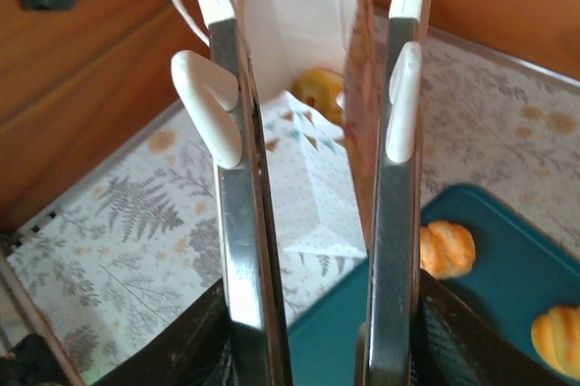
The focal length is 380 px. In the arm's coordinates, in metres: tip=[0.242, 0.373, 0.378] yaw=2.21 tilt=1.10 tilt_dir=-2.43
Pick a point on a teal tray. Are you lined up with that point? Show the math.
Teal tray: pixel (522, 275)
Spot straight below the gripper: below the image
Offset right in the image: about 0.176 m
Offset up in the image: about 0.111 m
Image right, in the arm's axes = (cos(yaw), sin(yaw)) = (cos(2.21), sin(2.21)) = (-0.597, 0.803)
Image up, in the arm's axes = (-sin(yaw), cos(yaw)) = (-0.803, -0.597)
Move = offset right * image right + offset up * image up = 0.176 * (-0.597, 0.803) + 0.111 * (-0.803, -0.597) = (-0.194, 0.075) m
New position = tip + move = (0.242, 0.373) + (-0.194, 0.075) = (0.048, 0.448) m
Length of the move = sqrt((-0.194)^2 + 0.075^2) = 0.208 m
Lined up (within 0.02 m)? 0.208 >= 0.02, so no
